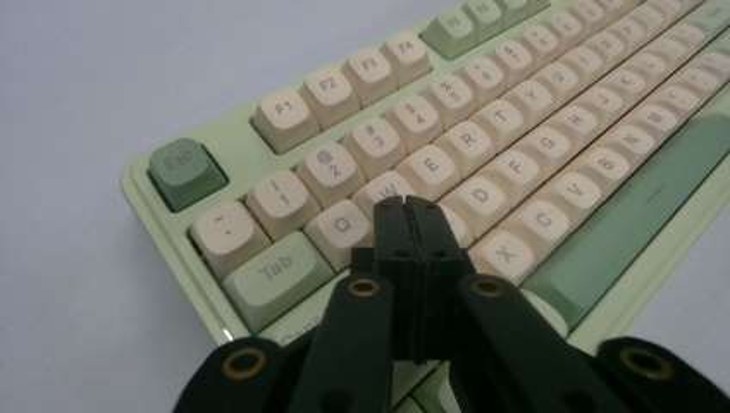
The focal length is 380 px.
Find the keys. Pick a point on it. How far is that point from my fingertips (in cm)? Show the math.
Where the fingertips would meet: pixel (397, 231), depth ≈ 11.4 cm
Keys: pixel (448, 171), depth ≈ 12.7 cm
Ahead = object depth − fingertip depth = 12.7 − 11.4 = 1.3 cm
Right of the fingertips ≈ 1.9 cm
Down from the fingertips ≈ -2.0 cm
Distance = √(ahead² + right² + down²) = √(1.3² + 1.9² + (-2.0)²) = 3.0 cm
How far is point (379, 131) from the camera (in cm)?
12.9
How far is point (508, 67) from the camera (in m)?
0.153
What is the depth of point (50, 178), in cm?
15.4
